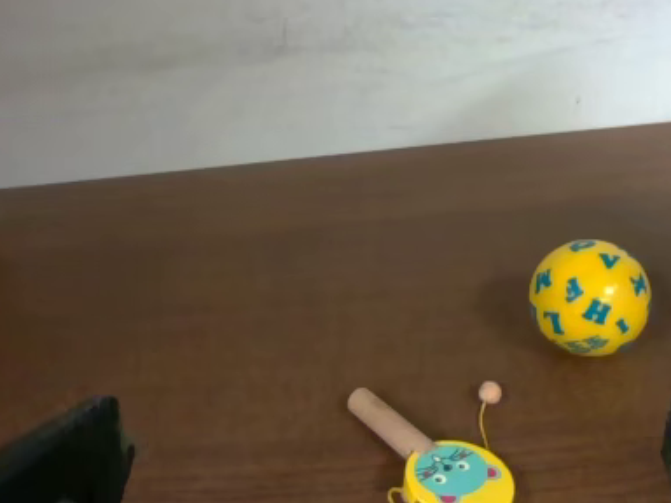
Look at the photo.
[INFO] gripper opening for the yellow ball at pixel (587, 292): 64 mm
